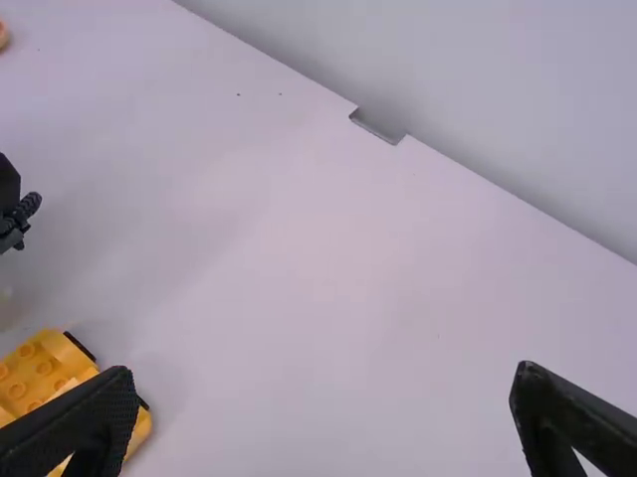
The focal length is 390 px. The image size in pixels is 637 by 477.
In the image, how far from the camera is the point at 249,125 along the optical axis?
1.336 ft

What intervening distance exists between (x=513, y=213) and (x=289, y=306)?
0.263 meters

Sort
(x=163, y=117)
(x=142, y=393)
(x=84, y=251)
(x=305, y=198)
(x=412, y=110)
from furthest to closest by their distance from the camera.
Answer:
(x=412, y=110) > (x=163, y=117) > (x=305, y=198) > (x=84, y=251) > (x=142, y=393)

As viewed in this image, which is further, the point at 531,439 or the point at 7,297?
the point at 7,297

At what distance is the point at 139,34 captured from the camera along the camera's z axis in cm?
46.2

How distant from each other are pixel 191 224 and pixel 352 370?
0.575ft

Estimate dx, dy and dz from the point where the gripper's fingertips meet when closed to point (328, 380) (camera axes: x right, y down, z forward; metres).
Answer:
(0.006, 0.062, 0.180)

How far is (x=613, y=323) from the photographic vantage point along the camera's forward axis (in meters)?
0.350

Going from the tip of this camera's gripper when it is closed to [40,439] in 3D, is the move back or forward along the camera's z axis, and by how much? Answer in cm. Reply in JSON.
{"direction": "back", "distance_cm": 3.1}

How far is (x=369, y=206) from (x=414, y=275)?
8.1 cm

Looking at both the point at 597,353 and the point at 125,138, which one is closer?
the point at 597,353

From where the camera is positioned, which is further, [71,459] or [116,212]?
[116,212]

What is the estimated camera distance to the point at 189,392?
0.833 ft

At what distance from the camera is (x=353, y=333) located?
0.977 feet

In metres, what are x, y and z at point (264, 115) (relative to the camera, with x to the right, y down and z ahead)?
(-0.060, -0.137, 0.420)

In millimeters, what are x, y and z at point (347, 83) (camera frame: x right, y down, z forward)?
(34, -195, 477)

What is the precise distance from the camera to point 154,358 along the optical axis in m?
0.262

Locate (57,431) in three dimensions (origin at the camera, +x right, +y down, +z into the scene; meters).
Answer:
(-0.046, 0.033, 0.068)

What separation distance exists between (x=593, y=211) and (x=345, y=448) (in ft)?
1.166

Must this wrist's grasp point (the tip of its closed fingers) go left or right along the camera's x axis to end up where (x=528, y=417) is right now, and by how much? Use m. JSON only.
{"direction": "right", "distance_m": 0.046}

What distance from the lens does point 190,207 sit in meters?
0.336

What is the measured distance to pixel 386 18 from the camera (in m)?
0.400

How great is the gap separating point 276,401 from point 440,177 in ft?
0.936

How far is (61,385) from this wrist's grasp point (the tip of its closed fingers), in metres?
0.195

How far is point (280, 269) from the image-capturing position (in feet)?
1.040

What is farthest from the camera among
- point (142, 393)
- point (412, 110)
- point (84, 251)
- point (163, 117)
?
point (412, 110)

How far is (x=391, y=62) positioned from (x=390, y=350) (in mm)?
311
